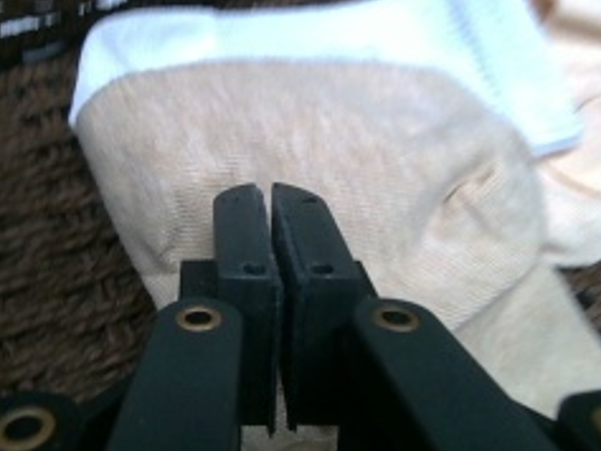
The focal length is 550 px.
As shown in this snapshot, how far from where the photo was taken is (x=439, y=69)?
0.602ft

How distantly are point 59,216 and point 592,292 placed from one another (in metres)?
0.158

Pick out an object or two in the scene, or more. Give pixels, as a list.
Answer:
- beige sock [381, 168]

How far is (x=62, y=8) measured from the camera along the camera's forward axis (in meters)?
0.162

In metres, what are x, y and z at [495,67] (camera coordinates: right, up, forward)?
(0.060, 0.050, 0.182)

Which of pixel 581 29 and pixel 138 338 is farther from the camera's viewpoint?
pixel 581 29

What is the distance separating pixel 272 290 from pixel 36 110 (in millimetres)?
119

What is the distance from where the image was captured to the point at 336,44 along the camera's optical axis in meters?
0.183

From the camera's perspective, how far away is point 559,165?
0.185 m

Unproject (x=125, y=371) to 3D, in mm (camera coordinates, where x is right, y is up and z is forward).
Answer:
(-47, -39, 143)

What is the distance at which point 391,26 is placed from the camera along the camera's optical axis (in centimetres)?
18.8

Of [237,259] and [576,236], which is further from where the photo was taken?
[576,236]

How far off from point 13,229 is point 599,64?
18.9 cm

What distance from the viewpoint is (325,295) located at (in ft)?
0.265

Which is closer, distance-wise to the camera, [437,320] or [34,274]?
[437,320]

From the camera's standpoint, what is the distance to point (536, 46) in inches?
7.18

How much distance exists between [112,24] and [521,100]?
0.127 metres

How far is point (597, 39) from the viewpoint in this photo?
0.622 ft
